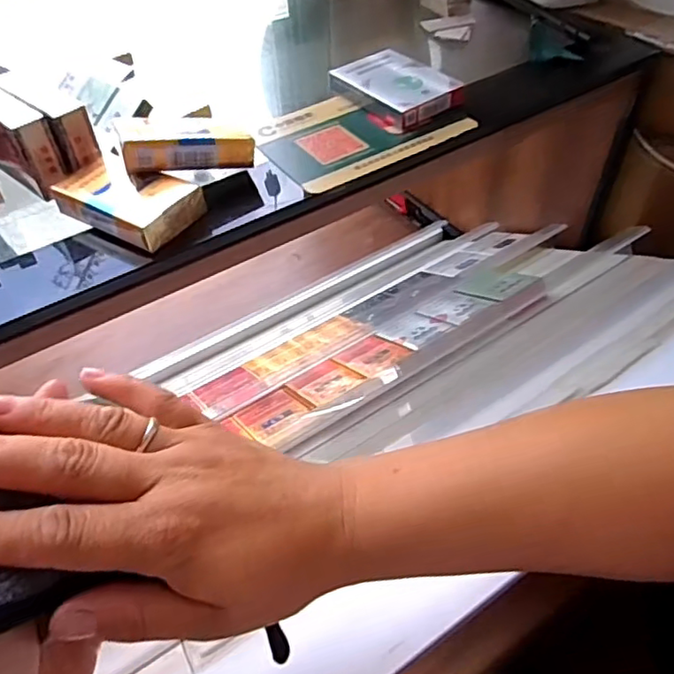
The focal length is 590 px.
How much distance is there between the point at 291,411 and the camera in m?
0.534

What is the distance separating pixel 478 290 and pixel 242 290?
16.90 inches

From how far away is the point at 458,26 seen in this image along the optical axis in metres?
0.605

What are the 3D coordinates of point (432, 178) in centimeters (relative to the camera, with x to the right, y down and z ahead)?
(14.8, -24.7, 92.1)

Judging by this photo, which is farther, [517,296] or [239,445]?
[517,296]

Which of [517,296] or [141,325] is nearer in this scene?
[517,296]

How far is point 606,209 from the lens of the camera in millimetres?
688

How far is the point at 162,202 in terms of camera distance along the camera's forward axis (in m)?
0.372

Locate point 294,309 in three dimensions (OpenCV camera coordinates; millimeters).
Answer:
(-56, -37, 784)

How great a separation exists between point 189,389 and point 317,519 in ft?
1.443

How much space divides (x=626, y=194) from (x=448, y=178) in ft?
0.936

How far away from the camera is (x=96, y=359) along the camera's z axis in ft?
2.789

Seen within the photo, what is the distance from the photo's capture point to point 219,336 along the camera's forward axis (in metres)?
0.763

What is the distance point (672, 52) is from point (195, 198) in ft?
1.566

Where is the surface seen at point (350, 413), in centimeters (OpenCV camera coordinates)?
(1.2, 6.5, 50.6)

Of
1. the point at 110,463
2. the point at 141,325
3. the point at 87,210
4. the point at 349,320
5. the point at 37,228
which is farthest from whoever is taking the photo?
the point at 141,325

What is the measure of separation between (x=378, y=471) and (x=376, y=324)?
1.314 feet

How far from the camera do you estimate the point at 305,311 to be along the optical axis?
0.760m

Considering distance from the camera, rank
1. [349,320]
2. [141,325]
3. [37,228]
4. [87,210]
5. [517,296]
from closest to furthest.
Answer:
1. [87,210]
2. [37,228]
3. [517,296]
4. [349,320]
5. [141,325]

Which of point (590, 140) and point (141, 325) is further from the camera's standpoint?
point (141, 325)

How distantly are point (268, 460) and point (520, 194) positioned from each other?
0.632 metres

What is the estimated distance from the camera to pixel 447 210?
931mm

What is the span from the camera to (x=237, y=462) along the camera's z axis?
0.790 feet
